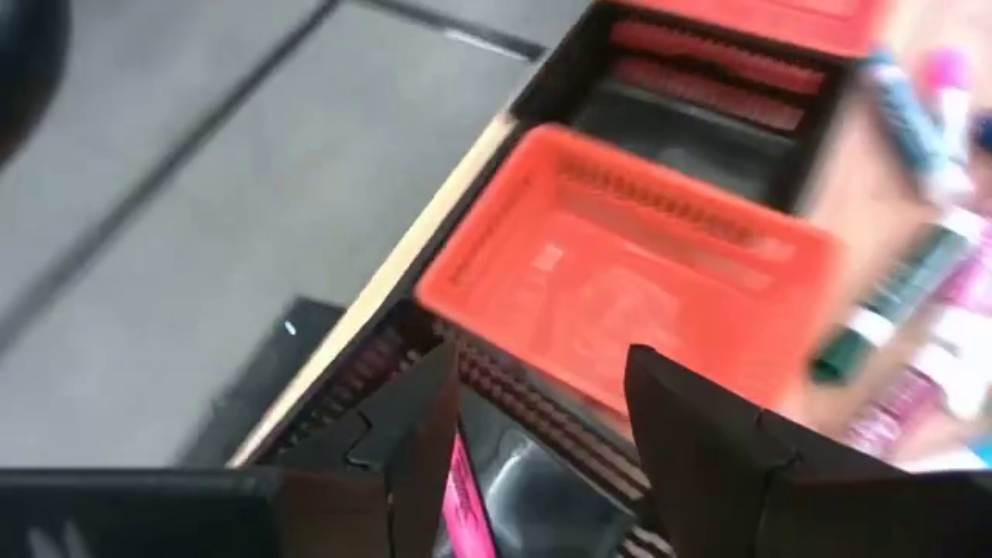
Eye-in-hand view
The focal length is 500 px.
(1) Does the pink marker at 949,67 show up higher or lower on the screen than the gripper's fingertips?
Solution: higher
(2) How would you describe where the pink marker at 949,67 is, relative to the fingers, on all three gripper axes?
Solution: right: 25.9 centimeters; up: 7.5 centimeters; forward: 22.9 centimeters
